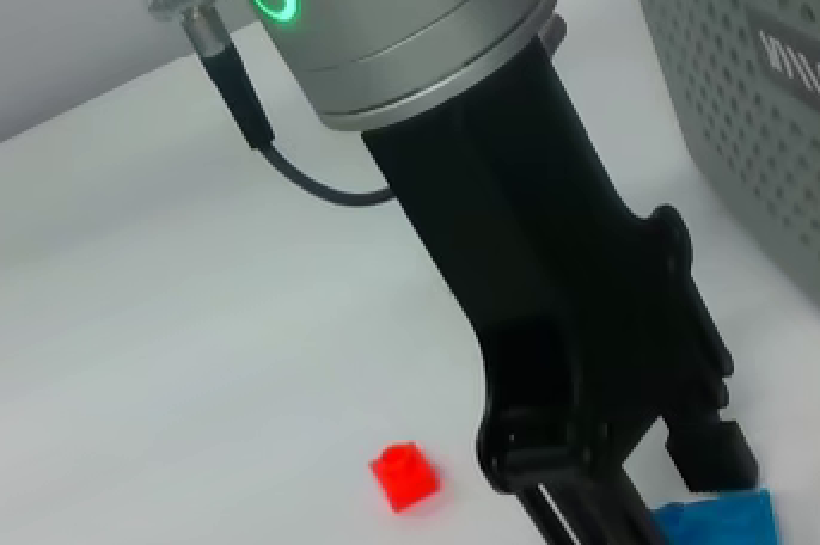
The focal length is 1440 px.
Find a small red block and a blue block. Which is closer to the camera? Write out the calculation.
Small red block: at (405, 474), depth ≈ 44.0 cm
Blue block: at (723, 536), depth ≈ 37.4 cm
Compare the depths: 37.4 < 44.0
Closer to the camera: blue block
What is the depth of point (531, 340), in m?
0.327
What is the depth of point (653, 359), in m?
0.341
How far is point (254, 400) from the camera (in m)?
0.520
